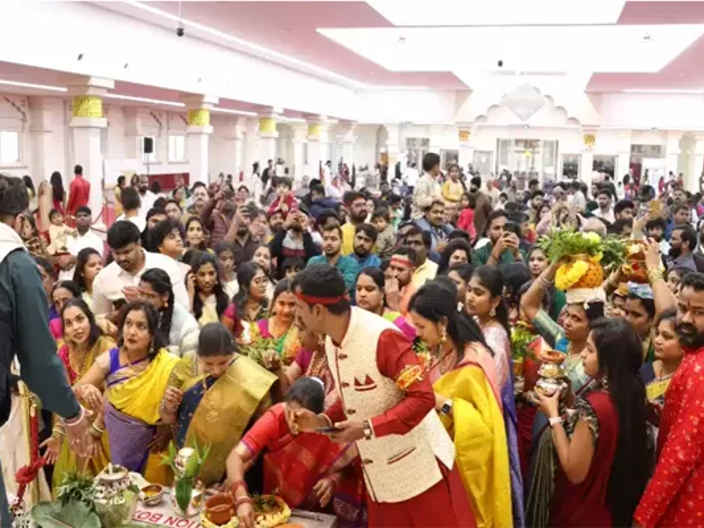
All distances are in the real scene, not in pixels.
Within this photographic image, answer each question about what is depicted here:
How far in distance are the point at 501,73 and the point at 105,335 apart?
1709 cm

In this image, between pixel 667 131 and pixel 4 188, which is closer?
pixel 4 188

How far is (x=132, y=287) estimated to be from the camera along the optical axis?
3.98m

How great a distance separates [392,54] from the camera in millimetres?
15336

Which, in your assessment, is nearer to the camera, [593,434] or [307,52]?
[593,434]

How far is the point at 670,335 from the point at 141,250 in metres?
2.64

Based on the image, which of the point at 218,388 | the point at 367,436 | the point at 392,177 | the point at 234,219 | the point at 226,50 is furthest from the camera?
the point at 392,177

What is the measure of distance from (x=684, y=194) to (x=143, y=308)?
903 centimetres

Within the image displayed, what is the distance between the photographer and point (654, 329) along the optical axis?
364 centimetres

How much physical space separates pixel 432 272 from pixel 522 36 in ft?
34.6

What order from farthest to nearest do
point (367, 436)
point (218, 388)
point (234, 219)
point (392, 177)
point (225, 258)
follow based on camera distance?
point (392, 177) → point (234, 219) → point (225, 258) → point (218, 388) → point (367, 436)

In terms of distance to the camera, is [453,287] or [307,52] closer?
[453,287]

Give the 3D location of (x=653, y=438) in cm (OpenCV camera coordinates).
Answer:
(110, 64, 291)

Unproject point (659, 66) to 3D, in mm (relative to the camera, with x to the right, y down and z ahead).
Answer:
(5760, -3698, 14903)

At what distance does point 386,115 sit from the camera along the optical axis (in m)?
21.4

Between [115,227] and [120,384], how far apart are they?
1.33 meters

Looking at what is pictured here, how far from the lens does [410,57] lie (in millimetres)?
15626

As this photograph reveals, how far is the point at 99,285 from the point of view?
4.22 metres

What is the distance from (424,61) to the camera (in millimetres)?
15853

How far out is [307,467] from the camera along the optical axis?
114 inches

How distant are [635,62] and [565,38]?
4.82 feet

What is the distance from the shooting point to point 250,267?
14.6 feet

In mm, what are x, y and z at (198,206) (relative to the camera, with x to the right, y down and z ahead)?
(-1591, -596, 8143)
